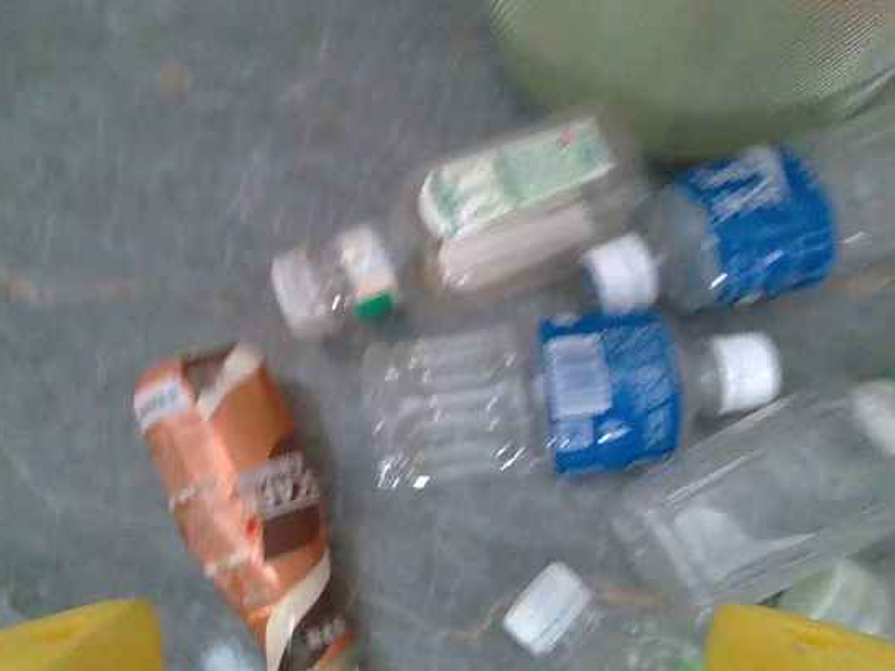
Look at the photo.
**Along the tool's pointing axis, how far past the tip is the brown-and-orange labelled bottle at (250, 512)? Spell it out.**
Thirteen centimetres.

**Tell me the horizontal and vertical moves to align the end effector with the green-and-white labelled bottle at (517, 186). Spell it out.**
Three centimetres to the right, three centimetres up.

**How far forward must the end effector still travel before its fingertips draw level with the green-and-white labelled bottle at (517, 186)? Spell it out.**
Twenty centimetres.

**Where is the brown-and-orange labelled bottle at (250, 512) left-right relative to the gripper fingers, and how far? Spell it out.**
Seven centimetres to the left.

